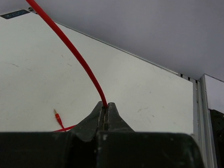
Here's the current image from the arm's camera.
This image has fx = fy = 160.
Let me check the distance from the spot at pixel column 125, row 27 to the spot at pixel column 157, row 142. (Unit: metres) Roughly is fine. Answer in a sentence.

I'd say 0.61 meters.

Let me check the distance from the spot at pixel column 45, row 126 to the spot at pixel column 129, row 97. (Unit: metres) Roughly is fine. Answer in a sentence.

I'd say 0.21 meters.

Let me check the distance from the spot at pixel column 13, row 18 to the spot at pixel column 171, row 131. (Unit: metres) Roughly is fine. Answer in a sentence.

I'd say 0.62 meters.

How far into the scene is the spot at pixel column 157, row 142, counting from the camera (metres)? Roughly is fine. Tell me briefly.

About 0.03 meters from the camera.

